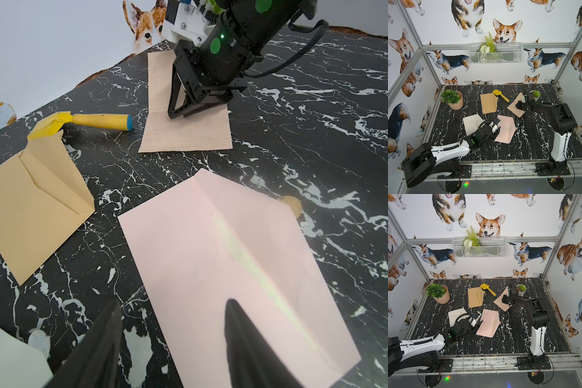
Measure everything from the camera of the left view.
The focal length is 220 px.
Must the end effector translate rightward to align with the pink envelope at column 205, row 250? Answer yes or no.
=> Yes.
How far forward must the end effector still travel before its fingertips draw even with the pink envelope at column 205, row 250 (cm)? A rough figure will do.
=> 12 centimeters.
